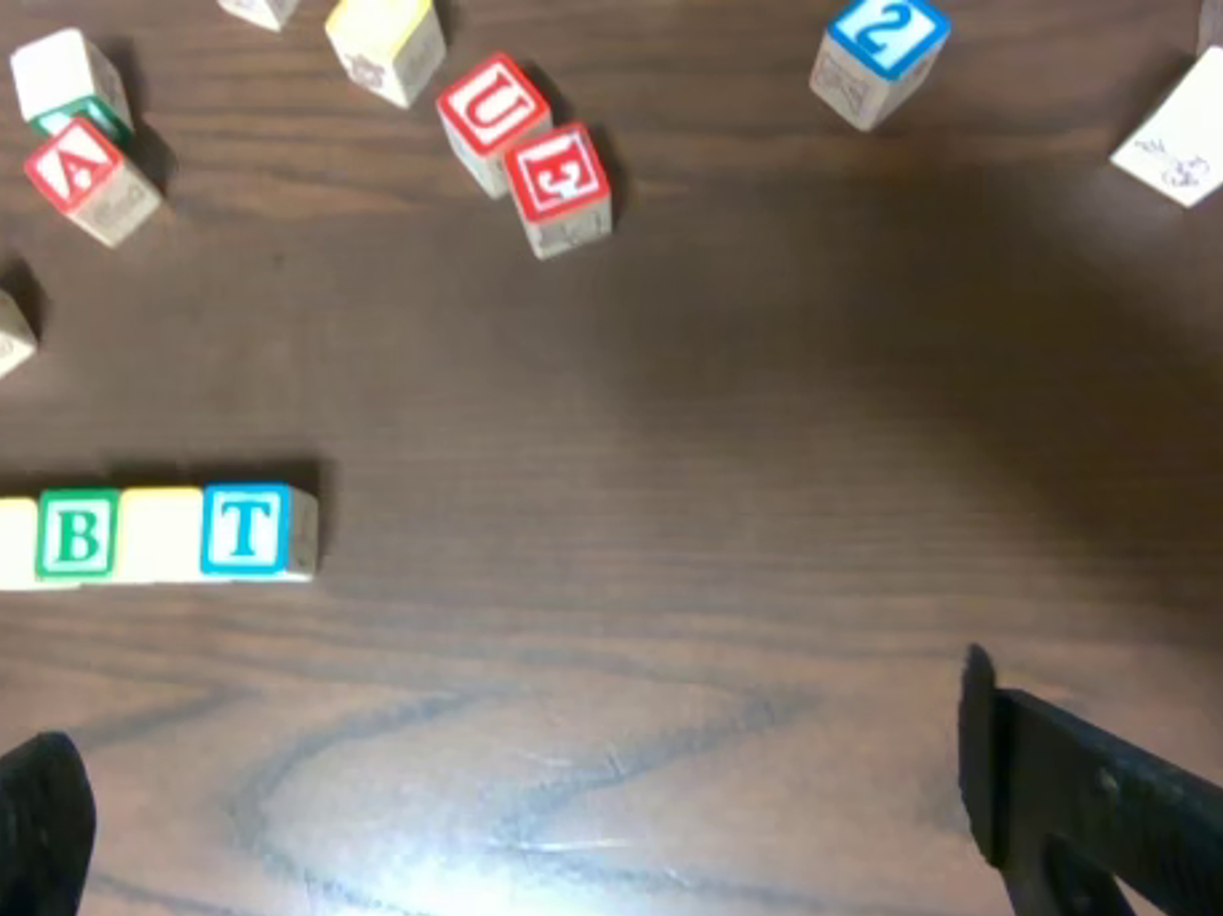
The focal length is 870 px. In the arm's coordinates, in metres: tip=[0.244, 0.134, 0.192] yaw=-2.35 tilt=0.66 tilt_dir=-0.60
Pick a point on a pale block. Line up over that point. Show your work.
Pale block: pixel (372, 49)
Where the gripper would land: (593, 714)
Gap right in the picture ≈ -0.074 m
Gap up in the picture ≈ 0.230 m
Picture right, in the arm's axes = (cos(yaw), sin(yaw)) = (cos(-2.35), sin(-2.35)) = (-0.703, -0.711)
Picture up, in the arm's axes = (-sin(yaw), cos(yaw)) = (0.711, -0.703)
Move = gap right · picture right + gap up · picture up = -0.074 · (-0.703, -0.711) + 0.230 · (0.711, -0.703) = (0.216, -0.109) m
Target = tip + move = (0.244, 0.134) + (0.216, -0.109) = (0.460, 0.025) m
Distance to move = √(0.216² + (-0.109)²) = 0.242 m
Lined up before moving (within 0.02 m)? 0.242 ≥ 0.02, so no
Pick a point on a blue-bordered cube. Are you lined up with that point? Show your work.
Blue-bordered cube: pixel (260, 516)
Where the gripper would land: (593, 714)
Gap right in the picture ≈ -0.106 m
Gap up in the picture ≈ 0.062 m
Picture right, in the arm's axes = (cos(yaw), sin(yaw)) = (cos(-2.35), sin(-2.35)) = (-0.703, -0.711)
Picture up, in the arm's axes = (-sin(yaw), cos(yaw)) = (0.711, -0.703)
Move = gap right · picture right + gap up · picture up = -0.106 · (-0.703, -0.711) + 0.062 · (0.711, -0.703) = (0.119, 0.032) m
Target = tip + move = (0.244, 0.134) + (0.119, 0.032) = (0.363, 0.166) m
Distance to move = √(0.119² + 0.032²) = 0.123 m
Lined up (within 0.02 m)? 0.123 ≥ 0.02, so no
